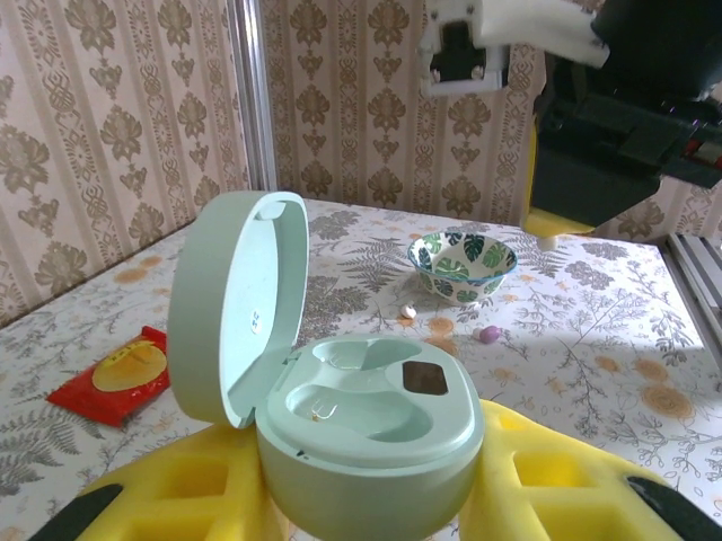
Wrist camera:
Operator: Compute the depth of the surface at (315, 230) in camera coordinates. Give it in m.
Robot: 0.695 m
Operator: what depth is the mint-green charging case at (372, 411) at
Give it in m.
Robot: 0.074 m
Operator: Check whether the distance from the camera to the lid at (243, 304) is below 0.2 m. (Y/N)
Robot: Y
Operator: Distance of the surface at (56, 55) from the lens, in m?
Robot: 0.497 m
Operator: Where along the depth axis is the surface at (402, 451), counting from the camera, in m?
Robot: 0.061 m
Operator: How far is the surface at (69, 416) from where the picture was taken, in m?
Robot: 0.365 m
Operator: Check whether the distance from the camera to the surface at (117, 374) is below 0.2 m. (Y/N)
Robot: N
